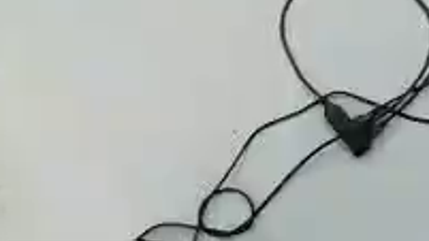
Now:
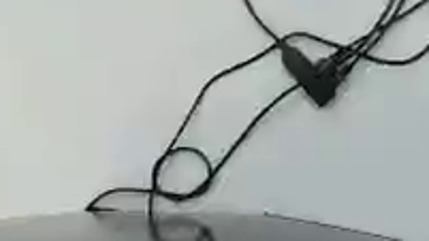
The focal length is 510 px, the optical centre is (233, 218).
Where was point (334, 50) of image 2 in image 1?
[371, 107]
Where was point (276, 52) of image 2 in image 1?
[318, 107]
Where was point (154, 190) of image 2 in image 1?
[200, 227]
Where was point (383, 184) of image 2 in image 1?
[413, 230]
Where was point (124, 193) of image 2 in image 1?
[171, 227]
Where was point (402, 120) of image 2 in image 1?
out of view
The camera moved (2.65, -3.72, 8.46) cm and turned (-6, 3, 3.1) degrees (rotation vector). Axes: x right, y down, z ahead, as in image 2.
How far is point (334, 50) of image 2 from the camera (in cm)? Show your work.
Match in image 1: (371, 107)
Lens distortion: small
With the camera's turn undone = (371, 107) rotated by (6, -3, -3.1) degrees = (339, 45)
Shift in x = 339 − 334 = 5 px, too small to triangulate
Depth ≈ 92.9 cm
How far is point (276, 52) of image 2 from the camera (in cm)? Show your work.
Match in image 1: (318, 107)
Lens distortion: small
With the camera's turn undone = (318, 107) rotated by (6, -3, -3.1) degrees = (285, 47)
Shift in x = 285 − 276 = 9 px, too small to triangulate
Depth ≈ 97.1 cm
